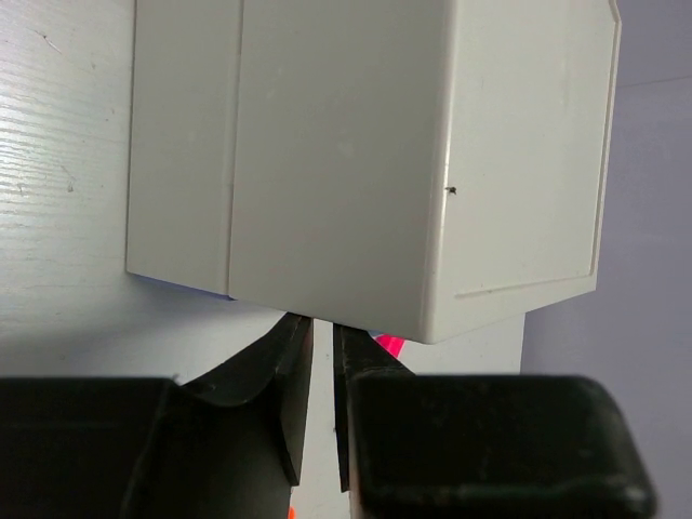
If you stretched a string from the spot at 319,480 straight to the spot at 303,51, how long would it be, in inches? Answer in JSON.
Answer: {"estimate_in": 4.6}
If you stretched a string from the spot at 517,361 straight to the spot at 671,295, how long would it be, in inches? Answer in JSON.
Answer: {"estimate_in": 9.8}
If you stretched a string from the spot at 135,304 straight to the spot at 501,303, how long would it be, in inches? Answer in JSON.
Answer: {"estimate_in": 6.6}
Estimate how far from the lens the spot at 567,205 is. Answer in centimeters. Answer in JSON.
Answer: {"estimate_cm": 20.0}
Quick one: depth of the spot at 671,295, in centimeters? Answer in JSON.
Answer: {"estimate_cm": 64.0}
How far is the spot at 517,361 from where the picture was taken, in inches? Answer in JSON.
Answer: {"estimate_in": 28.1}
